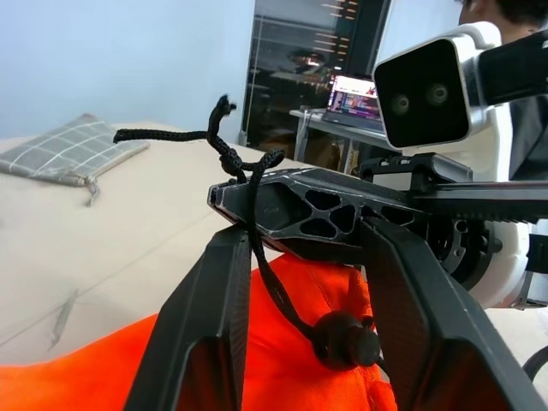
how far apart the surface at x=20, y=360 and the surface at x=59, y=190 The distance is about 26.7 cm.
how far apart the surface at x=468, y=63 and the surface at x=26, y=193 The distance is about 45.1 cm.
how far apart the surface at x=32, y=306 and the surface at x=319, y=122 The distance is about 119.9 cm.
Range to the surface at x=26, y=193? Roughly 39.1 cm.
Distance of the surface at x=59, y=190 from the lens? Around 41.3 cm.
